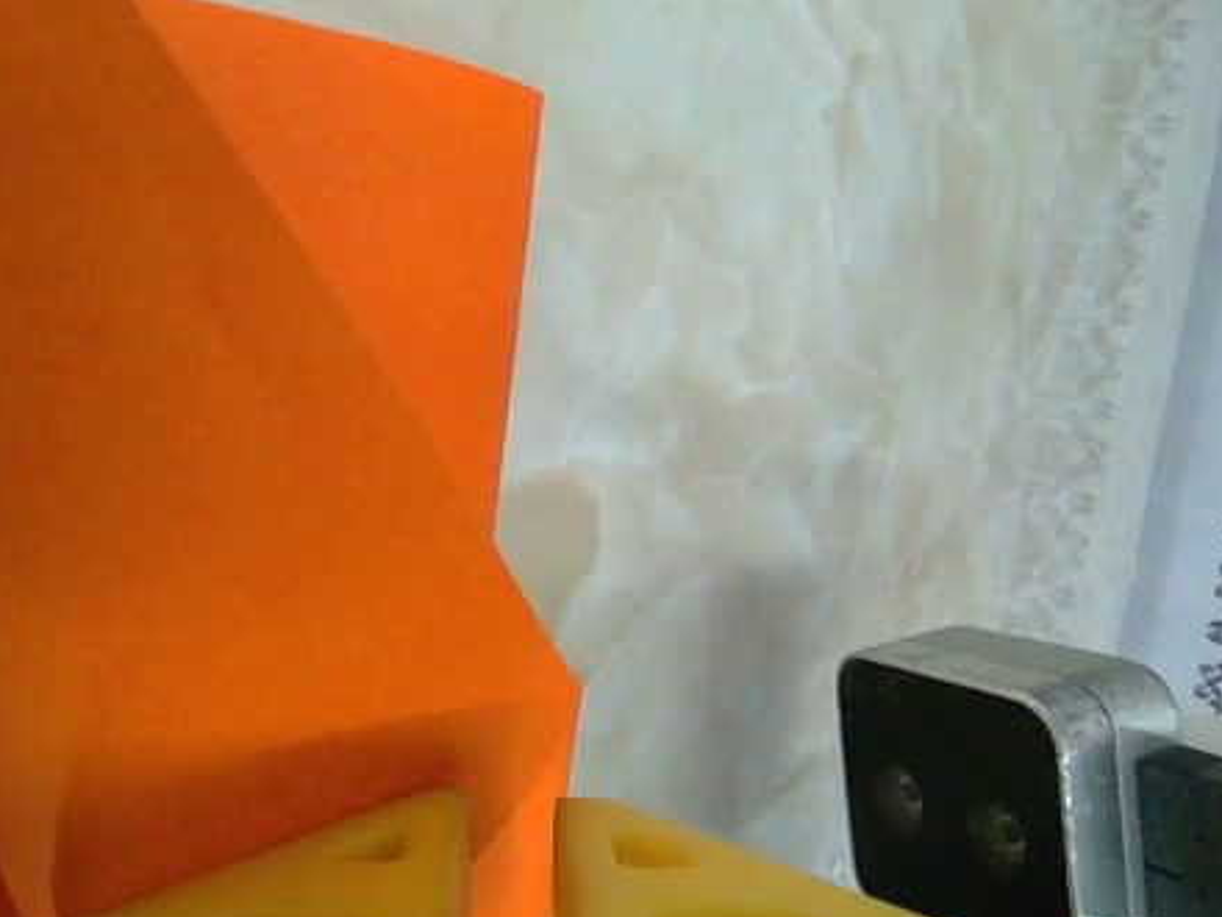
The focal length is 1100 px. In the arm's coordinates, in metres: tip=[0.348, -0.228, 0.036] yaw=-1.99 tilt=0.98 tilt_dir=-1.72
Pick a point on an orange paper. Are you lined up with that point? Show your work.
Orange paper: at (154, 565)
Where the gripper would land, going straight down: (338, 777)
Gap right in the image ≈ -0.023 m
Gap up in the image ≈ 0.029 m
Image right, in the arm's axes = (cos(yaw), sin(yaw)) = (cos(-1.99), sin(-1.99)) = (-0.407, -0.913)
Image up, in the arm's axes = (-sin(yaw), cos(yaw)) = (0.913, -0.407)
Move = gap right × image right + gap up × image up = -0.023 × (-0.407, -0.913) + 0.029 × (0.913, -0.407) = (0.036, 0.009) m
New position = tip + move = (0.348, -0.228) + (0.036, 0.009) = (0.384, -0.219) m
Distance to move = √(0.036² + 0.009²) = 0.037 m
Lined up (within 0.02 m)? 0.037 ≥ 0.02, so no
